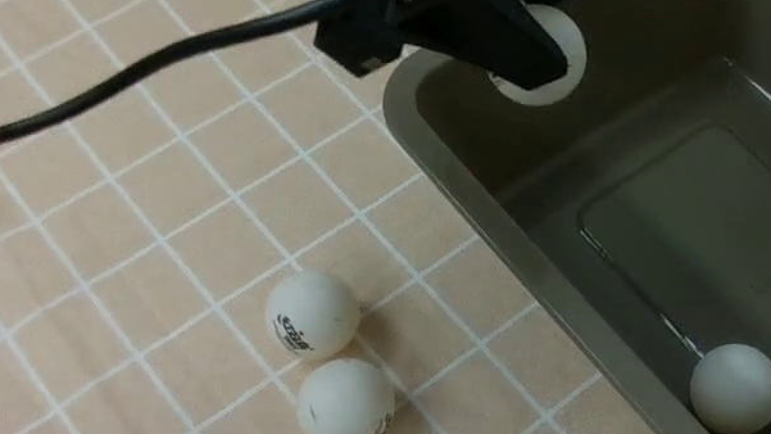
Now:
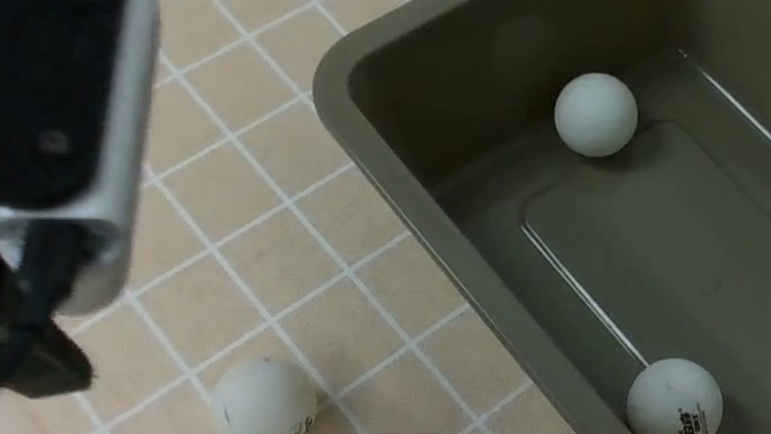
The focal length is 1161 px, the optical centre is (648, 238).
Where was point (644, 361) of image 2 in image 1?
[702, 353]
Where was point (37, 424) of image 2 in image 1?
[133, 426]
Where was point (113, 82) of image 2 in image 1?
moved
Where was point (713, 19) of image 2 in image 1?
[758, 27]
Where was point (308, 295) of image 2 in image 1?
[381, 301]
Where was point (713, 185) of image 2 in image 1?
[763, 186]
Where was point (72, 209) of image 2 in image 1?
moved
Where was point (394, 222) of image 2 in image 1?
[460, 230]
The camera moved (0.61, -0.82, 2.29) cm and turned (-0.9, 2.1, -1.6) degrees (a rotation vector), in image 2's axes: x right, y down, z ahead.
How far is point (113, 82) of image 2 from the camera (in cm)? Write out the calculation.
Same point in image 1: it moved, so can't triangulate
Depth by eye ~ 26.0 cm
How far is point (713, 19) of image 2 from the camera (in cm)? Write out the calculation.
Same point in image 1: (758, 27)
Lens distortion: small
Without the rotation = (758, 27) rotated by (0.9, -2.1, 1.6) degrees = (722, 11)
Parallax in x = 722 - 713 = 9 px, too small to triangulate
Depth by eye ~ 58.3 cm
